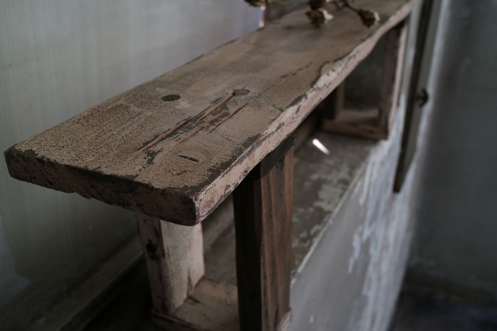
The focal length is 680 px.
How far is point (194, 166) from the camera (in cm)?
73.4
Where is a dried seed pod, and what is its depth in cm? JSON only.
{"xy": [319, 17], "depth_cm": 110.2}
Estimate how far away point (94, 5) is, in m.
0.922
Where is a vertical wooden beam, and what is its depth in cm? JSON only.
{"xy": [392, 76], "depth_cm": 147.0}
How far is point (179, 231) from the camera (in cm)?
97.2
